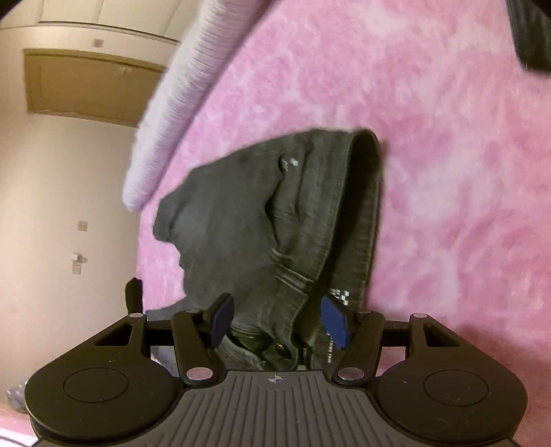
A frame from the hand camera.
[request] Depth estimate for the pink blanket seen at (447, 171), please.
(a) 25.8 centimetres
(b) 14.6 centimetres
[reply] (b) 14.6 centimetres
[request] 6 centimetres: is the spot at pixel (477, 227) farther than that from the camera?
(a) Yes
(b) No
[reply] (a) Yes
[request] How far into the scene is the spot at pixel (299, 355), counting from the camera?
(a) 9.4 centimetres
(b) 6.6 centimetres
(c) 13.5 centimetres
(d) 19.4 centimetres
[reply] (d) 19.4 centimetres
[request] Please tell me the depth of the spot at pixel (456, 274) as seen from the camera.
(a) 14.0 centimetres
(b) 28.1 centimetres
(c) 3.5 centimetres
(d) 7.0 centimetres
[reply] (a) 14.0 centimetres
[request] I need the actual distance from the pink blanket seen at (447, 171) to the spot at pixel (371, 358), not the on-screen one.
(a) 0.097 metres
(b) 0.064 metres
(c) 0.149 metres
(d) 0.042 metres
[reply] (c) 0.149 metres
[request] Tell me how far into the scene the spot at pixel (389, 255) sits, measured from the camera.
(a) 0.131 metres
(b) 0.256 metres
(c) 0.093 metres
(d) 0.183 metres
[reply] (d) 0.183 metres
